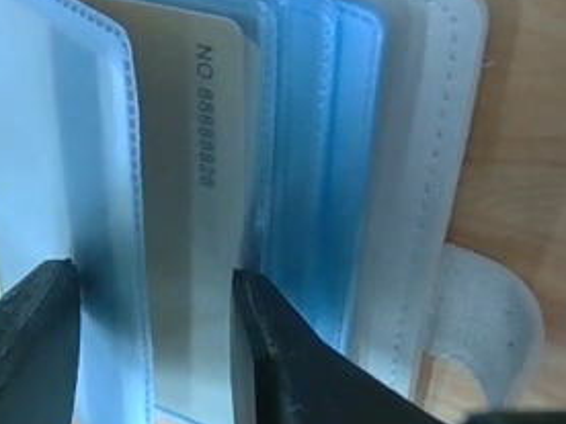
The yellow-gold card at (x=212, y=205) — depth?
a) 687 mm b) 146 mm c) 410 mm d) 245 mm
b

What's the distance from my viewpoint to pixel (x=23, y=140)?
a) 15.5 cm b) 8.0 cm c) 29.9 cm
a

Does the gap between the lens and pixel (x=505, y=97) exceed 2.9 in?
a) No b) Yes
b

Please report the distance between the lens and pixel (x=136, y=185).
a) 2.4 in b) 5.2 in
b

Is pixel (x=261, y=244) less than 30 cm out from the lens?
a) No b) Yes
b

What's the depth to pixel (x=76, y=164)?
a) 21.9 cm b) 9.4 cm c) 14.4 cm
c

